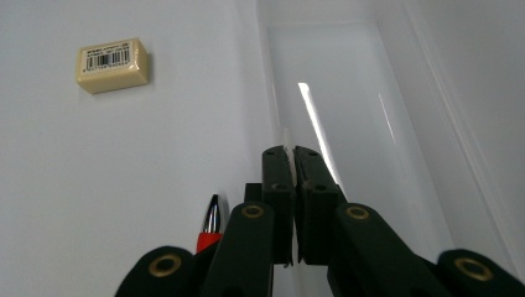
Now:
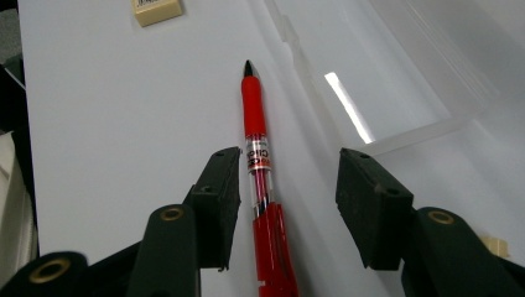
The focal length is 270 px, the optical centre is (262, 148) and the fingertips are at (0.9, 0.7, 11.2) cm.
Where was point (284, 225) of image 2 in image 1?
out of view
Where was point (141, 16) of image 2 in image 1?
[87, 84]
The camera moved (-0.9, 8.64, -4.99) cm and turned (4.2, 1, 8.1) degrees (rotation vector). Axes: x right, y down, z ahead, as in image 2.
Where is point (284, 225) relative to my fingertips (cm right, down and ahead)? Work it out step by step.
Match in image 1: out of view, so can't triangulate
Depth by eye: about 12.6 cm
Right of the camera = (x - centre x) * depth / focal length = (284 - 262) * 12.6 / 270 = 1.0 cm
Down from the camera = (y - centre y) * depth / focal length = (225 - 148) * 12.6 / 270 = 3.6 cm
Offset = (right, down, depth) - fingertips = (1.0, 3.6, 12.6) - (0.9, 0.7, 11.2) = (0.1, 2.9, 1.4) cm
Would the fingertips close on that exact spot? no
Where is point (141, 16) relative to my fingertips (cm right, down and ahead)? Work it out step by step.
Match in image 1: (87, 84)
Lens distortion: small
Without the rotation = (87, 84) rotated by (-4.2, -1, -8.1) degrees = (76, 129)
Disparity in y = 129 - 16 = 113 px
Pixels from centre = 129 - 148 = -19 px
Depth = (focal length * move down - pixels from centre * move ahead) / disparity = (270 * 8.64 - (-19) * (-4.99)) / 113 = (2332.8 - 94.81) / 113 = 2237.99 / 113 = 19.8 cm
Right of the camera = (x - centre x) * depth / focal length = (141 - 262) * 19.8 / 270 = -8.9 cm
Down from the camera = (y - centre y) * depth / focal length = (16 - 148) * 19.8 / 270 = -9.7 cm
Offset = (right, down, depth) - fingertips = (-8.9, -9.7, 19.8) - (0.9, 0.7, 11.2) = (-9.8, -10.4, 8.6) cm
Would the fingertips close on that exact spot? no
